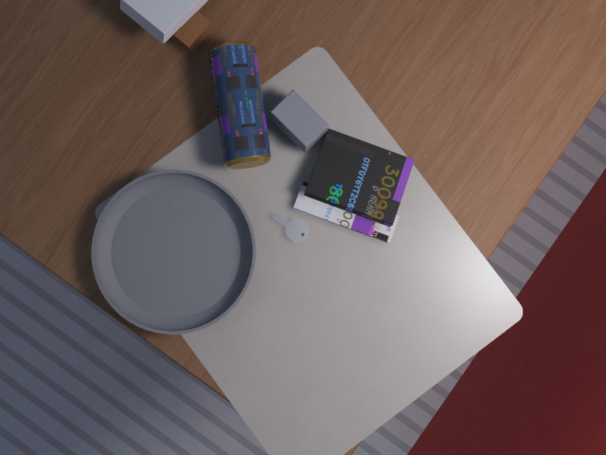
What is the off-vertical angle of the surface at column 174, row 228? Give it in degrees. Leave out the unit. 90
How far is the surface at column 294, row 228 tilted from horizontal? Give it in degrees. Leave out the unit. 0
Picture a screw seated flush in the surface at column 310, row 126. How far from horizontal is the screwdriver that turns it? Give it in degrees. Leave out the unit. 90
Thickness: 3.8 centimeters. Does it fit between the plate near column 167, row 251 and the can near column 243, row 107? No.
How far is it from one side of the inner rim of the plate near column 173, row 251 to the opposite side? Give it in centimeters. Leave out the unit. 17.6
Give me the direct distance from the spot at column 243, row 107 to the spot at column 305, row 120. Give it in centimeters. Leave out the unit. 7.0
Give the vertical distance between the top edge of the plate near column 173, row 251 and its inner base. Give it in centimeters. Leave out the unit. 1.8
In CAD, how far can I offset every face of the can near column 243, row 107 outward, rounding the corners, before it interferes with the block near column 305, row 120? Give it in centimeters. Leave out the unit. 0.6
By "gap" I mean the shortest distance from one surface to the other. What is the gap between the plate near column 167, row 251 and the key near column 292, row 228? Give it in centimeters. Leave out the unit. 2.9
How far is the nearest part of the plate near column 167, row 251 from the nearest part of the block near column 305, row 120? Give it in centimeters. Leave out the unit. 9.3
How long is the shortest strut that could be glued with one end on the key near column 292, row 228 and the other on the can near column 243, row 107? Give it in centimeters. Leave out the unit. 5.5
